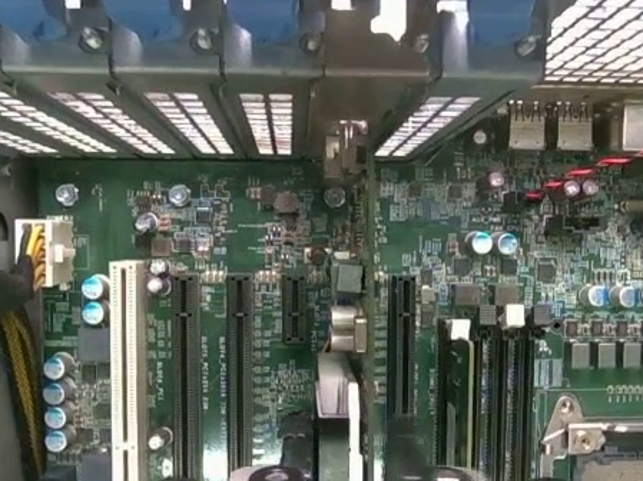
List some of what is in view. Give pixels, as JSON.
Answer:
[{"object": "gpu", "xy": [337, 467]}]

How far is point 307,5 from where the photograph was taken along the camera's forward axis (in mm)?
105

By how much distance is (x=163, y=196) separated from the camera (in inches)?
8.44

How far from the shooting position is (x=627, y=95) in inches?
7.46

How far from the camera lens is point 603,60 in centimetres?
15.8

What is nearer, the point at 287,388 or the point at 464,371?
the point at 464,371

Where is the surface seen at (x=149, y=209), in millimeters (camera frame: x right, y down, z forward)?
(-65, -11, 214)

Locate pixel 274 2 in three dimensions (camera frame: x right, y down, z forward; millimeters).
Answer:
(-8, -40, 97)

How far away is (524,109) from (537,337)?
8.3 centimetres

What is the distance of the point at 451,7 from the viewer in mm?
108

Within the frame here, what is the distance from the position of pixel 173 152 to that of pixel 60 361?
0.287ft

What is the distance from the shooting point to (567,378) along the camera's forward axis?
0.724 ft

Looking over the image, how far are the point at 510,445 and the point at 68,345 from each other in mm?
176

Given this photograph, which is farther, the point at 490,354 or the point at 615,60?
the point at 490,354

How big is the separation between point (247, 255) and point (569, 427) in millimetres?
143

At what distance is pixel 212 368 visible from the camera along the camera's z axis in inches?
8.42

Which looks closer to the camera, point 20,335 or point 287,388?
point 20,335

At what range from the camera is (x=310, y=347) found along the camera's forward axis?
0.216 m
